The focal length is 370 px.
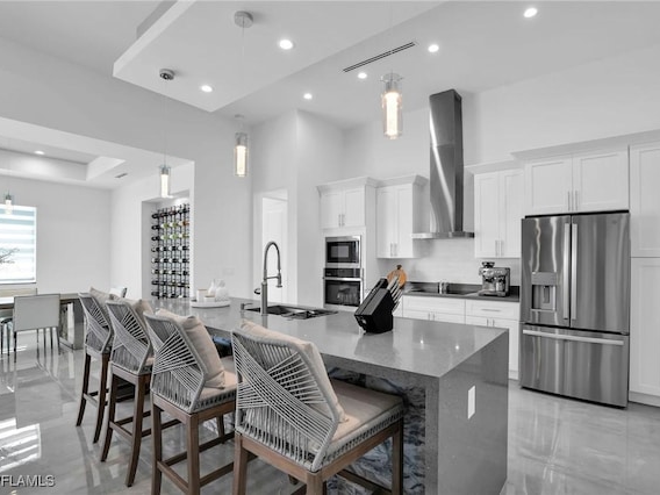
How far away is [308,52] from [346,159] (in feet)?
10.0

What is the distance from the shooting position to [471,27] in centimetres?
327

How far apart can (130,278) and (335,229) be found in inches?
169

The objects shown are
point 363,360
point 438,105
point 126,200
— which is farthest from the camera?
point 126,200

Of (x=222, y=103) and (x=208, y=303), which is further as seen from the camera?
(x=222, y=103)

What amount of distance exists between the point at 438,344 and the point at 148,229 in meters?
6.44

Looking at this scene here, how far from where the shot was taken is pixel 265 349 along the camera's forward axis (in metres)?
1.32

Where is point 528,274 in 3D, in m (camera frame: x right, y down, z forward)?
(1.99, 0.27, 3.63)

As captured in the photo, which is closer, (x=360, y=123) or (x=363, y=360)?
(x=363, y=360)

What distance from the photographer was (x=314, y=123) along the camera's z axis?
5.44m

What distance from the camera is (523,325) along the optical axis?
3.66 meters

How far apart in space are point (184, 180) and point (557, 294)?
492 cm

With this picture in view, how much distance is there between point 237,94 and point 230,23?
3.69 feet

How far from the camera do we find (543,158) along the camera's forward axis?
3654mm

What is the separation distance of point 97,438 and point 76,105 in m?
3.43

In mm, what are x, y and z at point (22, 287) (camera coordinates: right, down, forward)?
(-5449, 713, 6836)

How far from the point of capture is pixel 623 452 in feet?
7.98

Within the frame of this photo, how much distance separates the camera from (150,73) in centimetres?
323

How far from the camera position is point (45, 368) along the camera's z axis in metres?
4.54

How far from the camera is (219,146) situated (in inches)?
216

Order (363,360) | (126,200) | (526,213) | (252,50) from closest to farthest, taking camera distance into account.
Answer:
(363,360)
(252,50)
(526,213)
(126,200)

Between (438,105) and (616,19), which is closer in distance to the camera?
(616,19)

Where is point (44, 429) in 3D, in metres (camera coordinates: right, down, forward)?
(-2.18, 1.39, 2.94)
